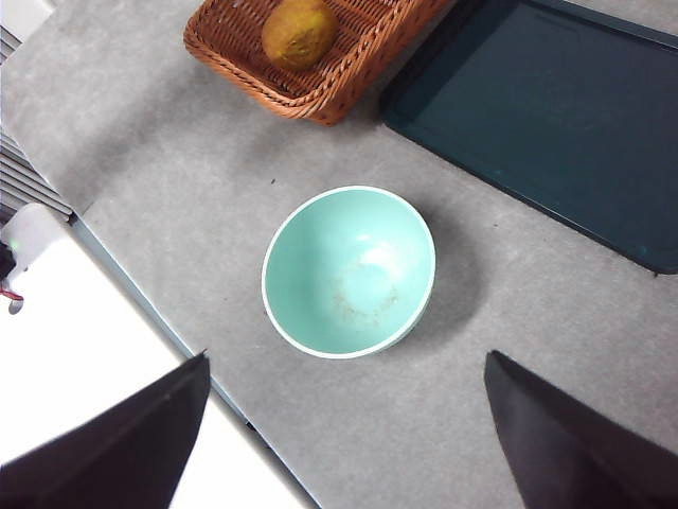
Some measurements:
Along the camera's viewing axis, how much farther is the spot at (71, 82) than the dark tray @ (551, 126)?
Answer: The spot at (71, 82) is farther by 0.225 m.
Is the spot at (58, 37) or the spot at (288, 45) the nearer one?
Answer: The spot at (288, 45) is closest.
Which is the more faraway one, the spot at (561, 299) or the yellow-brown fruit @ (300, 32)?
Answer: The yellow-brown fruit @ (300, 32) is further away.
Estimate the distance between the camera and the spot at (385, 161).
Answer: Depth: 0.397 m.
How far off is the spot at (231, 409) from whoever took this picture?
Answer: Roughly 0.365 m from the viewpoint.
The spot at (513, 203): more than 0.2 m from the lens or not?
Answer: yes
Checking: how far is the dark tray @ (551, 126) from the yellow-brown fruit @ (300, 32)?
Answer: That's roughly 0.215 m.
